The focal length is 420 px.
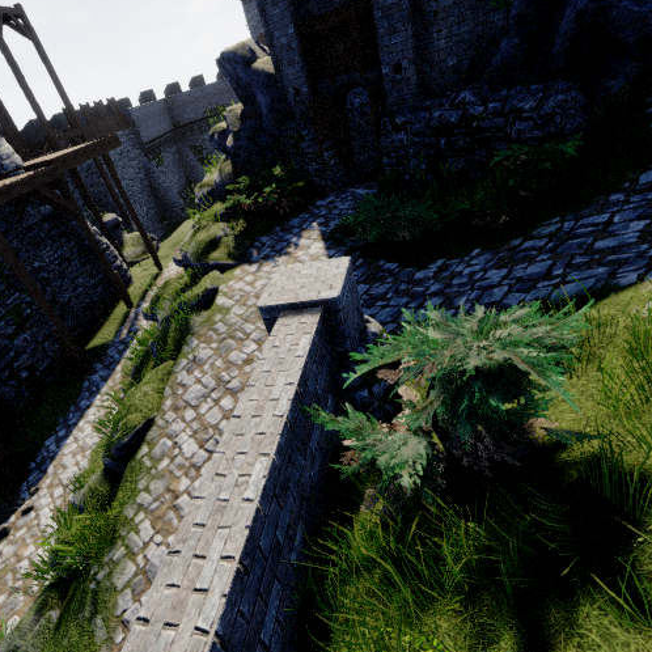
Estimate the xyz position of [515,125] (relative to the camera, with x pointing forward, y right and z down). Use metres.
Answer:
(8.76, 3.85, -4.11)

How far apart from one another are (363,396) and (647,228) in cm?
381

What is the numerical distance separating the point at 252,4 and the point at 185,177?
74.7ft

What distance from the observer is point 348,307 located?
4923 millimetres

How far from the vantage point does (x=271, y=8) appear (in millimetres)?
11772

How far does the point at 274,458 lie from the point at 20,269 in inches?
481

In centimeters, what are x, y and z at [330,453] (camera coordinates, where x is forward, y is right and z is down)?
(437, 4, 133)

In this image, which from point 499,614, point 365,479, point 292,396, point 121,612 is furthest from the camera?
point 121,612

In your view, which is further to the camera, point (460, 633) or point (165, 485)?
point (165, 485)

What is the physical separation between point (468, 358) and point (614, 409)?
1.14m

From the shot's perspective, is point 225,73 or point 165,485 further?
point 225,73

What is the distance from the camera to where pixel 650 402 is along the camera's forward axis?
2.80 meters

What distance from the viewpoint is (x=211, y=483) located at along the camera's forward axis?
294 centimetres

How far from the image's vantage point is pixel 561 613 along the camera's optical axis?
206 cm

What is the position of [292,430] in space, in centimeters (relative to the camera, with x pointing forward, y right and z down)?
(342, -28, 85)

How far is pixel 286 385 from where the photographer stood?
3.65 m

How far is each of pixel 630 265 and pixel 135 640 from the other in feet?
17.1

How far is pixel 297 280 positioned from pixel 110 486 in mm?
5557

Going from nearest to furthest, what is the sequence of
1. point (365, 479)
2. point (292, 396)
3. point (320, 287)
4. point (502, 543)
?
1. point (502, 543)
2. point (292, 396)
3. point (365, 479)
4. point (320, 287)

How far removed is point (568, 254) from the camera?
544cm

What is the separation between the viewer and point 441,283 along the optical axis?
22.6 feet

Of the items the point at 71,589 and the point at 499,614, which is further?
the point at 71,589

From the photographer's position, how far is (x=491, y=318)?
9.65ft
